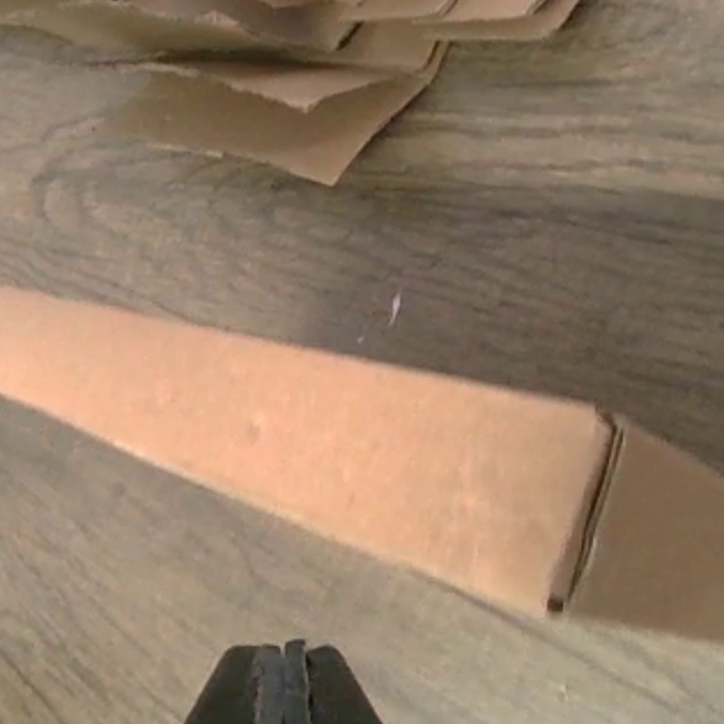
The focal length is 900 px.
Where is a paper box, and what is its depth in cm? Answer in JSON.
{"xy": [538, 504], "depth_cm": 13.6}
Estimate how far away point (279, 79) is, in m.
0.343
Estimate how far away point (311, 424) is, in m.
0.168
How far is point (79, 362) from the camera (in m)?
0.222
